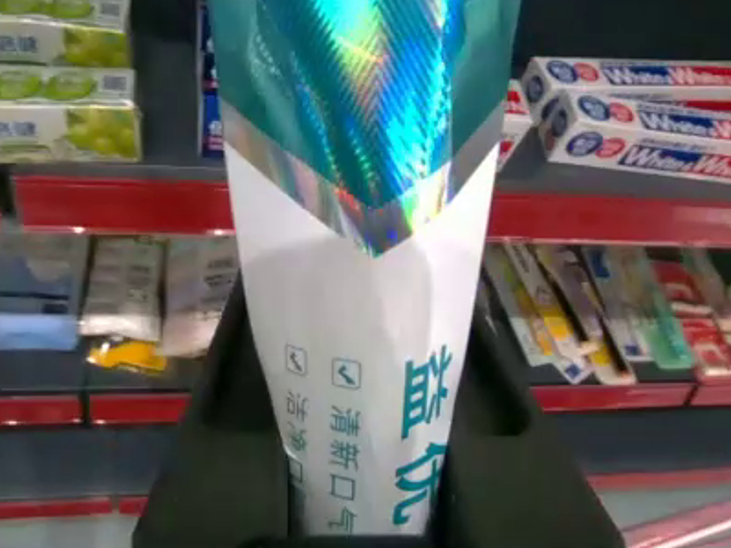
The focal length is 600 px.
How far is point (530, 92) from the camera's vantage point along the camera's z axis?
49.4cm

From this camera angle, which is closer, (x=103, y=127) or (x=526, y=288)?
(x=103, y=127)

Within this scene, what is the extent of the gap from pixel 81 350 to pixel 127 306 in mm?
81

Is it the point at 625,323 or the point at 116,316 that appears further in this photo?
the point at 625,323

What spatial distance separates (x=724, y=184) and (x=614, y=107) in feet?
0.417

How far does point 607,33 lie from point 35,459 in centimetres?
104.9

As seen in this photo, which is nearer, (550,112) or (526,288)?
(550,112)

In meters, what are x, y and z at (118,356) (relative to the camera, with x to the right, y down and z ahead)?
(-0.312, 0.105, 0.729)

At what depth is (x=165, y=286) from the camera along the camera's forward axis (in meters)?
0.774

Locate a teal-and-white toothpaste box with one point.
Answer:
[360, 110]

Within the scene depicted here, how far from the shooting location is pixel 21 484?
0.959 metres

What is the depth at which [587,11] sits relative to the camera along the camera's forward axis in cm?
66.9

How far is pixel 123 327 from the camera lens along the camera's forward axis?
2.363 ft

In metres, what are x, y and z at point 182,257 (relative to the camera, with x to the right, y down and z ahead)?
(-0.248, -0.021, 0.790)

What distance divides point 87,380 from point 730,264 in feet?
3.295

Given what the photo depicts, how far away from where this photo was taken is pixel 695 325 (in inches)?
38.37

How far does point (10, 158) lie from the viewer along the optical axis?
1.180 feet

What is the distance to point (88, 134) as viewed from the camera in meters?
0.360
